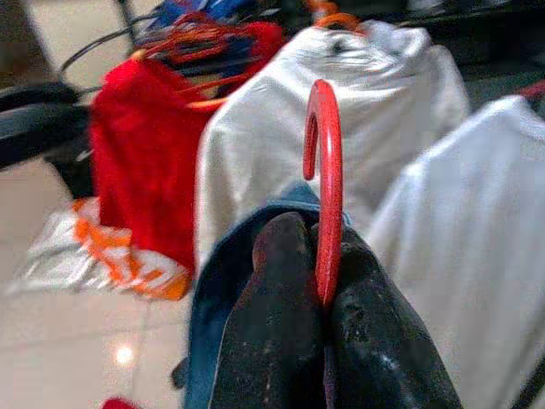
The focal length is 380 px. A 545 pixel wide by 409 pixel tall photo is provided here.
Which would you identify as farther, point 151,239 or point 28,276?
point 28,276

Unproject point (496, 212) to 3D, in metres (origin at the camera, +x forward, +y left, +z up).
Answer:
(0.399, -0.240, -0.009)

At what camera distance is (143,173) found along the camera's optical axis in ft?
2.009

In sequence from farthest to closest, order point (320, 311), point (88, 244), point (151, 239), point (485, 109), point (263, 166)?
point (88, 244)
point (151, 239)
point (263, 166)
point (485, 109)
point (320, 311)

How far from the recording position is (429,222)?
39.9 centimetres

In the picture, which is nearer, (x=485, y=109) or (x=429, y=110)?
(x=485, y=109)

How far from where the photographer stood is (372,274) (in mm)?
68

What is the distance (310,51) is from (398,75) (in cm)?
11.4

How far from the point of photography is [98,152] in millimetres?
595

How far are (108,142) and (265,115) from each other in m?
0.275

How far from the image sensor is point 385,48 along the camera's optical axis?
1.462 ft

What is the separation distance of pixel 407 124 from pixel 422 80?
5.7cm

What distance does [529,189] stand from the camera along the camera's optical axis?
0.384 metres

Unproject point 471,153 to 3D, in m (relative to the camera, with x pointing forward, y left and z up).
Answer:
(0.359, -0.192, 0.049)

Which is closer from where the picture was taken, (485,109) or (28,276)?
(485,109)

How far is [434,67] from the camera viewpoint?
0.481 meters

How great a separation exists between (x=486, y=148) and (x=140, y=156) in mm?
479

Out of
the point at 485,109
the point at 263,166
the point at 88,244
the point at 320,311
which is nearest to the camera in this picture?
the point at 320,311

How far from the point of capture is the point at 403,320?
60mm

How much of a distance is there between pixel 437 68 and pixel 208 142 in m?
0.310

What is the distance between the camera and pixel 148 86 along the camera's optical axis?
540mm

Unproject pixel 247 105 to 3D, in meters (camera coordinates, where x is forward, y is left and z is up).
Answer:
(0.452, 0.030, 0.118)
